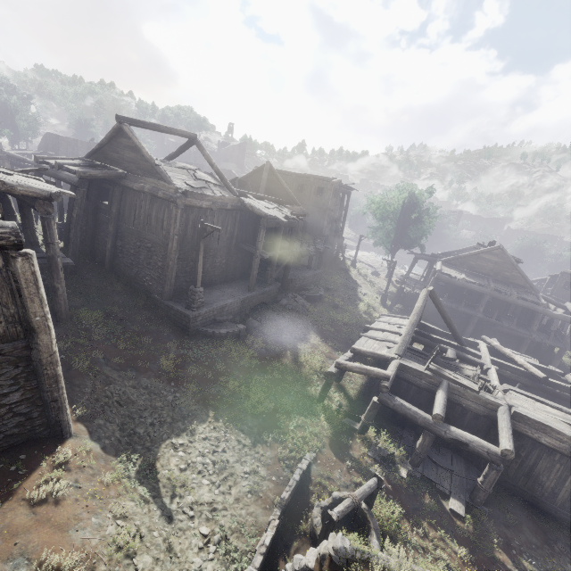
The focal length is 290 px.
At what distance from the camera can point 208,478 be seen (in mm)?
9172

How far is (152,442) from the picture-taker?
376 inches

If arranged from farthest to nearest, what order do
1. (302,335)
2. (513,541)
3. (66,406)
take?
(302,335)
(513,541)
(66,406)

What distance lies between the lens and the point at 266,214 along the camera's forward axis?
706 inches

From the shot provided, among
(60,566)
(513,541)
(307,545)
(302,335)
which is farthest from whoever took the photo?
(302,335)

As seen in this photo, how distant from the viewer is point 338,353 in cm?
1906

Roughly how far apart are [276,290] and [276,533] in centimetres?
1481

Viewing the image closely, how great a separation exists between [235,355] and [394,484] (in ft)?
28.7

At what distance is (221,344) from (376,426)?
8.50m

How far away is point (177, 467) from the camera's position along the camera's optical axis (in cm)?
913

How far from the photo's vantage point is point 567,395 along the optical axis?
15766 millimetres

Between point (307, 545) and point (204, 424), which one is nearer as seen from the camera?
point (307, 545)

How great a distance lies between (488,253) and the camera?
27281 millimetres

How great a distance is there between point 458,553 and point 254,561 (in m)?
6.89

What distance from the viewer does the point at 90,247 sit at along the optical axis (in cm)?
1825

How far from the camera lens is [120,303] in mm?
15391

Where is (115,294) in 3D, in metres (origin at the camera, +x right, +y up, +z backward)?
(-9.47, -0.52, -15.91)

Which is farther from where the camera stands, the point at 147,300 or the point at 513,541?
the point at 147,300

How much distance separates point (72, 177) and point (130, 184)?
8.82 feet

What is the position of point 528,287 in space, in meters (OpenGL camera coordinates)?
(22.43, -0.21, -26.34)

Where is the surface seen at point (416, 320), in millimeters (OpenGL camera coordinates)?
(7207, -1943, -15742)

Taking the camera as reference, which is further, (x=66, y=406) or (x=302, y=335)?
(x=302, y=335)

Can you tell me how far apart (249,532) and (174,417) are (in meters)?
4.57
